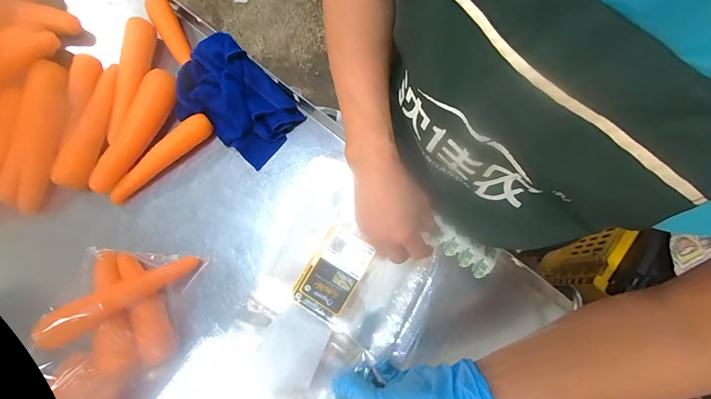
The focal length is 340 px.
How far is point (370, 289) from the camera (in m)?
0.420
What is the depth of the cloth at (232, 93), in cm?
49.0
